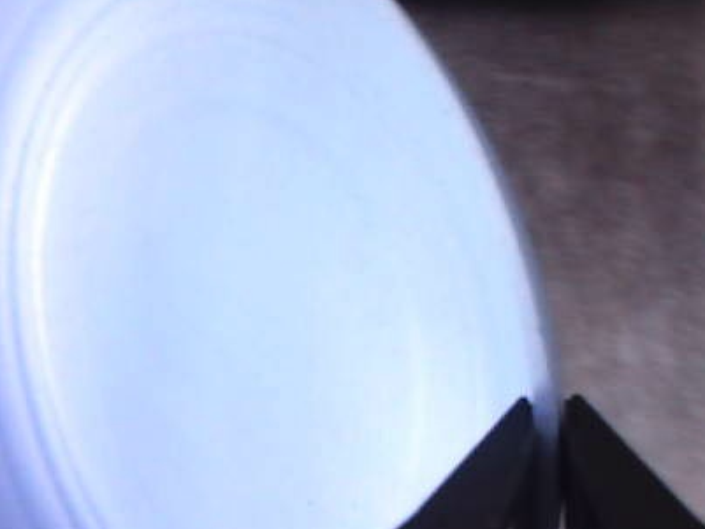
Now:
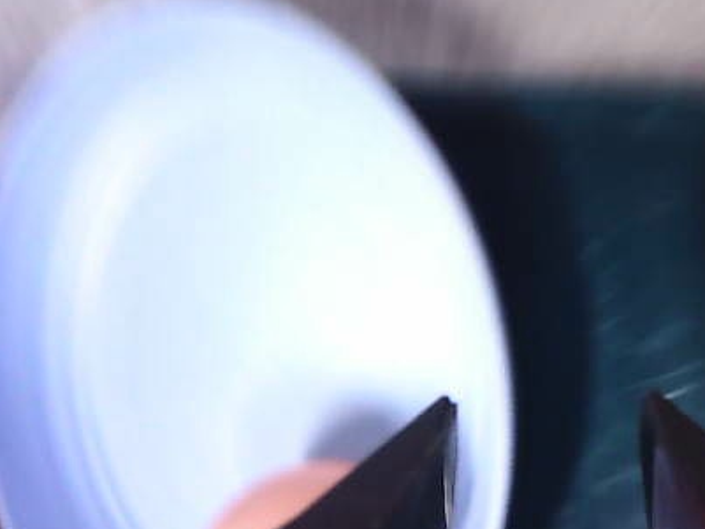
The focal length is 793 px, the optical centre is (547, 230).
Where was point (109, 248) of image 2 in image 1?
out of view
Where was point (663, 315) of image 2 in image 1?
out of view
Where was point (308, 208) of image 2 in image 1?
out of view
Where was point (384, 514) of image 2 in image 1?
on the gripper
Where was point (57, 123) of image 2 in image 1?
out of view
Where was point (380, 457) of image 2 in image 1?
on the gripper
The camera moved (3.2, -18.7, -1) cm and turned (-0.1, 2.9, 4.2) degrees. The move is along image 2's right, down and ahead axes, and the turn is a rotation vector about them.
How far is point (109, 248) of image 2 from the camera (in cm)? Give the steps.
In image 1: out of view, so can't triangulate
Depth by eye ≈ 25.0 cm
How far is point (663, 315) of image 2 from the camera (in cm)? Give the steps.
In image 1: out of view, so can't triangulate
Depth by eye ≈ 17.5 cm
